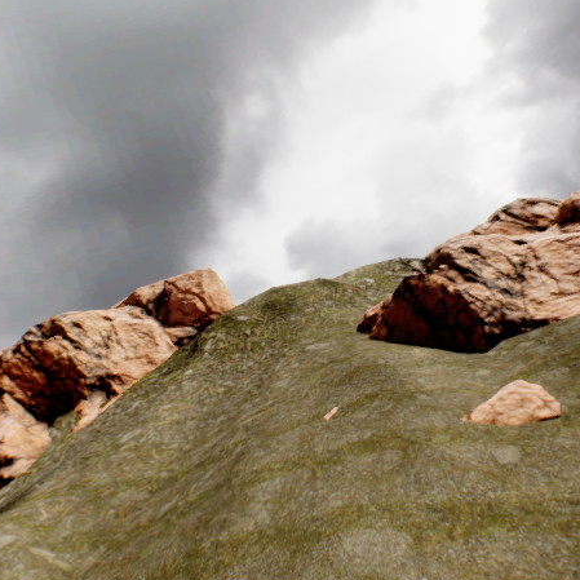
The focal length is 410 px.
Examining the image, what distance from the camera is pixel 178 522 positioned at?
1576cm

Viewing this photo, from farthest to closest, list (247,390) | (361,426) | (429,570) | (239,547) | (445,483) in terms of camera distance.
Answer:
(247,390) → (361,426) → (239,547) → (445,483) → (429,570)

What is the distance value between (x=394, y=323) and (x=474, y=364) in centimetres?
778

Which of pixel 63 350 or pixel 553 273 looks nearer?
pixel 553 273

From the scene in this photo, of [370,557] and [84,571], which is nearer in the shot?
[370,557]

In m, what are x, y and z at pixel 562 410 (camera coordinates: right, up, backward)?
(8.43, -3.71, -12.32)

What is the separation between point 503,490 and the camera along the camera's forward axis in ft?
34.0

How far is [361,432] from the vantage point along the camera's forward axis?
601 inches

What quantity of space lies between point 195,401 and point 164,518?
14625 millimetres

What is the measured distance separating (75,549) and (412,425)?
14012 mm

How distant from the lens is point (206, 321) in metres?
50.3

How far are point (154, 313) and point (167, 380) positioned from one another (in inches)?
591

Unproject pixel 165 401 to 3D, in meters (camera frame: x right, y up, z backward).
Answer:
(-9.14, -8.26, -33.24)

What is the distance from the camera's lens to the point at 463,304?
2144 centimetres

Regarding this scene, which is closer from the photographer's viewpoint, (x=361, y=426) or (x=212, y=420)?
(x=361, y=426)

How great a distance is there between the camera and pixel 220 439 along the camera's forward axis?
2206 cm

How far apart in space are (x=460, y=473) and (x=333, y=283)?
34.9m

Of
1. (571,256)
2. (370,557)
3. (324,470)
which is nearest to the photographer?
(370,557)

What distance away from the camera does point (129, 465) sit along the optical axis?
23730 mm

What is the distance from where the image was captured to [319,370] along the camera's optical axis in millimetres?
24486

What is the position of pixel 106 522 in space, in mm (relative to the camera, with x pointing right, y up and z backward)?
(-7525, -9643, -19168)

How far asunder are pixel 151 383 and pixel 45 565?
2315 cm

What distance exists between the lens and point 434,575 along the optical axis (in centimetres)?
865
